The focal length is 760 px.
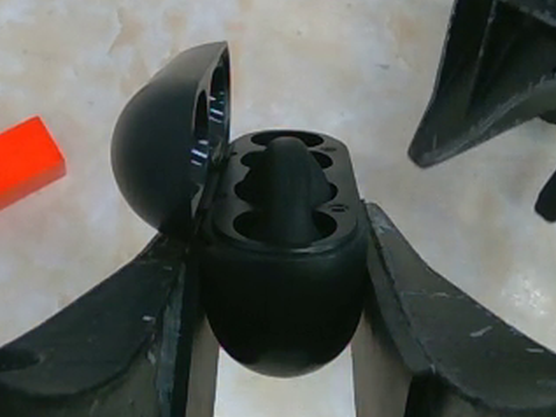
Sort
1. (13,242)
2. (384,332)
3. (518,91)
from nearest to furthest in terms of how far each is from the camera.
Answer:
(384,332) < (518,91) < (13,242)

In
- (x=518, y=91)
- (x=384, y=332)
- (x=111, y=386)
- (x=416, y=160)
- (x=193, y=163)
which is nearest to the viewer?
(x=111, y=386)

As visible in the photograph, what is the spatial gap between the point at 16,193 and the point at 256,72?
13.5 centimetres

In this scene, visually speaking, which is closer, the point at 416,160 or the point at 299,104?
the point at 416,160

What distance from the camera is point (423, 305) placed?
9.4cm

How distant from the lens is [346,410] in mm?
360

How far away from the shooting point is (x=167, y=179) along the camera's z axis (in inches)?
4.24

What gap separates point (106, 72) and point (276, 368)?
0.967 feet

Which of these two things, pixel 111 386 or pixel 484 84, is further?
pixel 484 84

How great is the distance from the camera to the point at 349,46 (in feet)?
1.342

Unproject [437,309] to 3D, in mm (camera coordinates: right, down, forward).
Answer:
(19, 12, 93)

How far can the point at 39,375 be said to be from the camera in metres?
0.070

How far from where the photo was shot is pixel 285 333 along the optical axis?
10.4 cm

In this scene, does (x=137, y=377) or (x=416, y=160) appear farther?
(x=416, y=160)

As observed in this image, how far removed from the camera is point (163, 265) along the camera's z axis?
10.7 cm

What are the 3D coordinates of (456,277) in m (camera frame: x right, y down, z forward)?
(0.090, 0.034, 0.388)

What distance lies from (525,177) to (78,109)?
0.781 feet

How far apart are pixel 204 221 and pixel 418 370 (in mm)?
49

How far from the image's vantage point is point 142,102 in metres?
0.114

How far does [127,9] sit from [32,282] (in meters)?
0.147

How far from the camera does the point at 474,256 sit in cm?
39.3

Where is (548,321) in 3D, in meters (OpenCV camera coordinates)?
(0.137, 0.057, 0.392)
